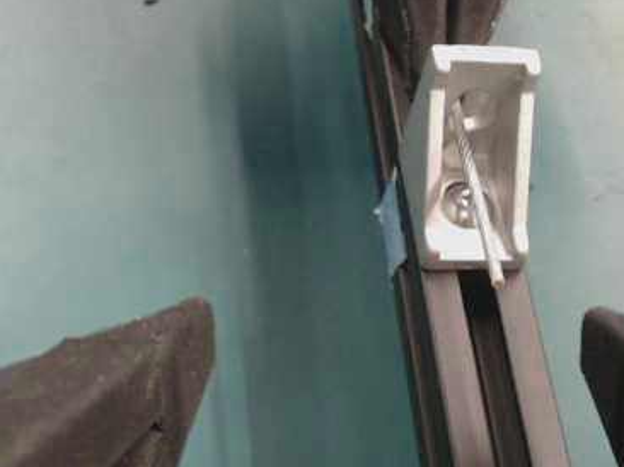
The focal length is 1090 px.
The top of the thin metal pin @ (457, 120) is 0.050 m above the tabletop.
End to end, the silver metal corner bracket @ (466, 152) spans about 0.037 m.
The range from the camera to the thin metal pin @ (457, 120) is 0.191 m.
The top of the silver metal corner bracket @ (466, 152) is 0.064 m above the tabletop.
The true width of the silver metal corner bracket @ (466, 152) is 0.024 m.
